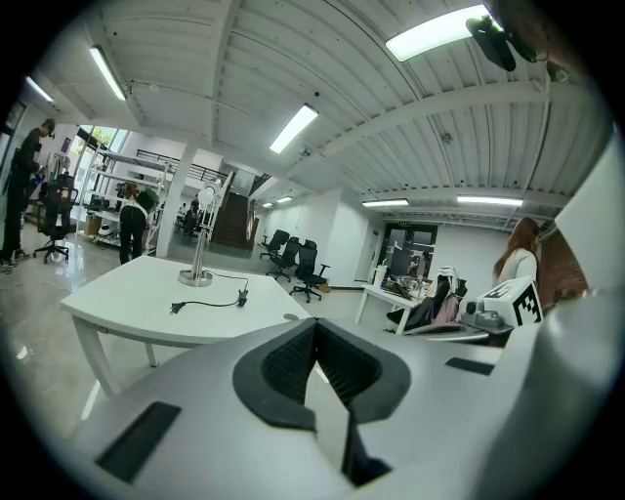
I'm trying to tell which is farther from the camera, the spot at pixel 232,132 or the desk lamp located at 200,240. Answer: the spot at pixel 232,132
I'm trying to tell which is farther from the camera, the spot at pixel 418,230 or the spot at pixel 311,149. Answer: the spot at pixel 418,230
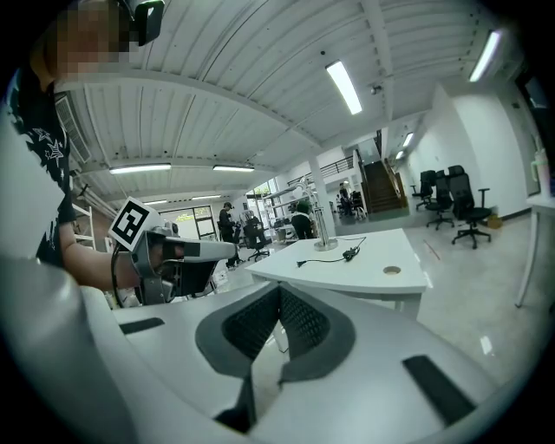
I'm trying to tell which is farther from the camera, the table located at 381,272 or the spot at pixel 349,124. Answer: the spot at pixel 349,124
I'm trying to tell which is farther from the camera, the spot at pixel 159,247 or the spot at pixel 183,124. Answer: the spot at pixel 183,124
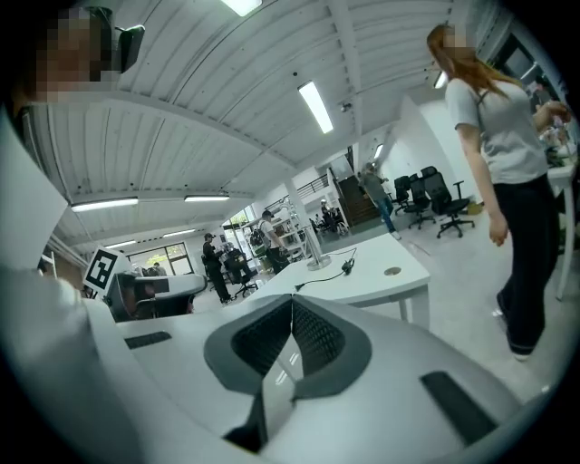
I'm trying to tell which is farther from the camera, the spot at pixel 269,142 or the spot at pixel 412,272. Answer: the spot at pixel 269,142
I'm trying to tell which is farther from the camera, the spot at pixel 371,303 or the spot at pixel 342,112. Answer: the spot at pixel 342,112
